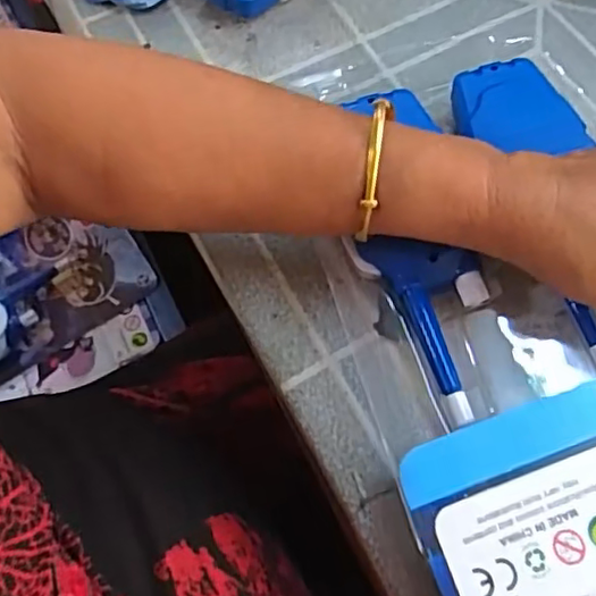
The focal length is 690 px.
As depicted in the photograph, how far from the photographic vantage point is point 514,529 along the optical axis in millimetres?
276

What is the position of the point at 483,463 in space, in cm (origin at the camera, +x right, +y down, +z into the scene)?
(7.5, 6.5, 28.5)

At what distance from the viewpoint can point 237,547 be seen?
31.4 cm

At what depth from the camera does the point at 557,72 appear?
0.39 meters

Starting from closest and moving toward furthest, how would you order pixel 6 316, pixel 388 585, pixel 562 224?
pixel 562 224 → pixel 388 585 → pixel 6 316

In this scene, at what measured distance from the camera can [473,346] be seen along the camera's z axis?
0.34m

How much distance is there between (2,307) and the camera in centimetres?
64.6

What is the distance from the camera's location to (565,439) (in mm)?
285

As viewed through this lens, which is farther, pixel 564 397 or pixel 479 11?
pixel 479 11

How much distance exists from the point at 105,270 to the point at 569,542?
52.0 cm

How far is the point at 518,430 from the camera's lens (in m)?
0.29

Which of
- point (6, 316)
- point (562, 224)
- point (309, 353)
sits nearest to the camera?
point (562, 224)

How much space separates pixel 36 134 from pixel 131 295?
407 millimetres

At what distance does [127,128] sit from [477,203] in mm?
143

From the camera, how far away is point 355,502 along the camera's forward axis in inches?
12.43

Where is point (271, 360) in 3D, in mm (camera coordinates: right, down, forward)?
(-12, 29, 342)

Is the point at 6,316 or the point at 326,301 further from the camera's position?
the point at 6,316

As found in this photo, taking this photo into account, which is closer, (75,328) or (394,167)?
(394,167)

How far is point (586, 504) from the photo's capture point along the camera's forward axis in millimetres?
277

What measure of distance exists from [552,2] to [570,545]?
1.058 ft

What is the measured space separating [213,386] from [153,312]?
240 mm

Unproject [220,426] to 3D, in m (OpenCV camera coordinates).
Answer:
(-0.047, 0.077, 0.445)

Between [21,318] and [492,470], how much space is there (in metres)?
0.50
